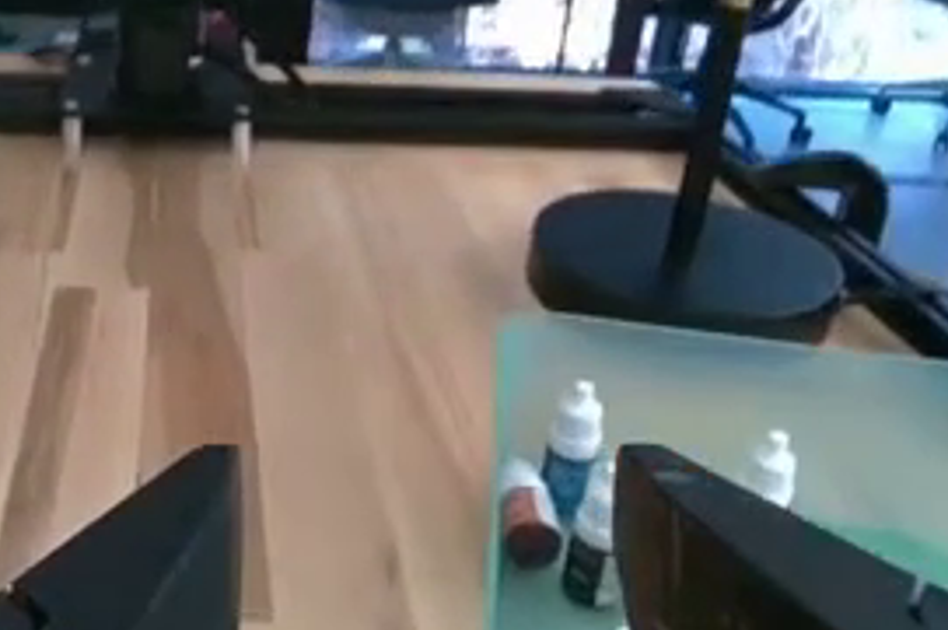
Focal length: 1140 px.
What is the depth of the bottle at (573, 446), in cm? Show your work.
True size ~ 4.8 cm
Opposite edges: (556, 517), (590, 381)
Size in the image = sqrt((590 - 556)**2 + (517 - 381)**2) = 140 px
Depth = focal length * true size / size in the image = 1140 * 4.8 / 140 = 39.1 cm
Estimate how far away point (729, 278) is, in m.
0.539
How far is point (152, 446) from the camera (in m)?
0.425
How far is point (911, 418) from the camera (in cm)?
37.8
